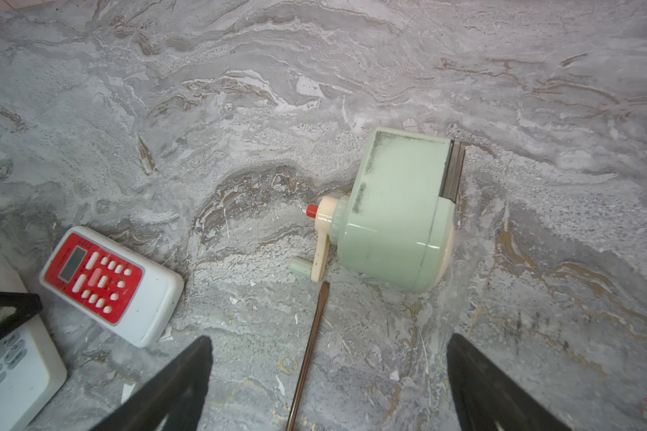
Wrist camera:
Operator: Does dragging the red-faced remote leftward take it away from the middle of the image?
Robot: yes
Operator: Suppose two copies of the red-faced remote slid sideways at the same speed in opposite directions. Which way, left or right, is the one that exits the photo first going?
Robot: left
